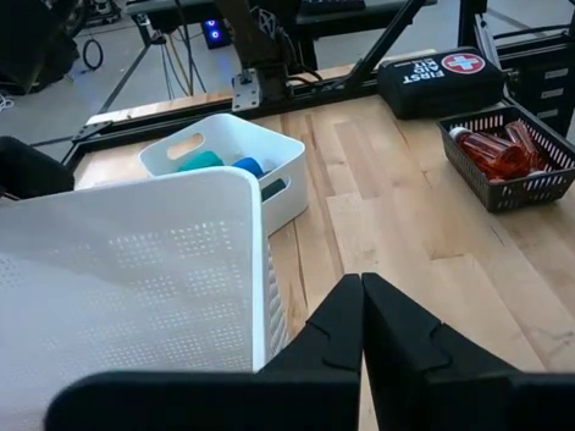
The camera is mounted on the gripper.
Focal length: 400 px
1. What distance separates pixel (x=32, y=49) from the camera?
15.2 cm, roughly.
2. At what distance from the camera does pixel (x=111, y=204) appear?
About 18.2 cm.
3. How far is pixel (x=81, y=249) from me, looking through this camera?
It's about 19.4 cm away.
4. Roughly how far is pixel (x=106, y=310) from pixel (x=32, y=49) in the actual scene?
Roughly 12.7 cm.
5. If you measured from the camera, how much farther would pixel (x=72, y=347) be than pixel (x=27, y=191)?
Close to 3.1 cm.
